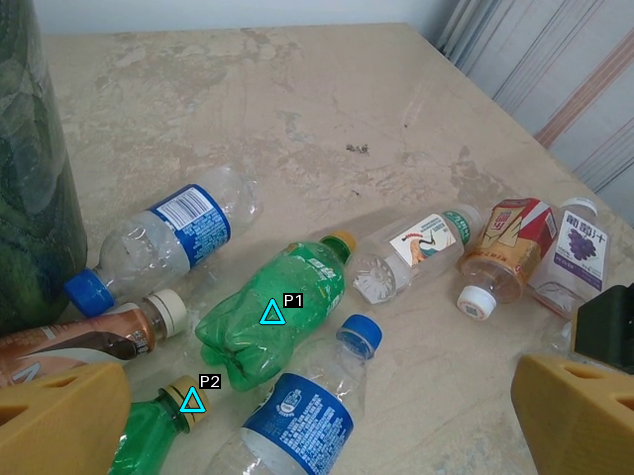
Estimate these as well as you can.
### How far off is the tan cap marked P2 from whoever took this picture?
about 23.5 cm

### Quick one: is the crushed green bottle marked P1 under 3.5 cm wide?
no

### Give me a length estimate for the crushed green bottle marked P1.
about 12.4 cm

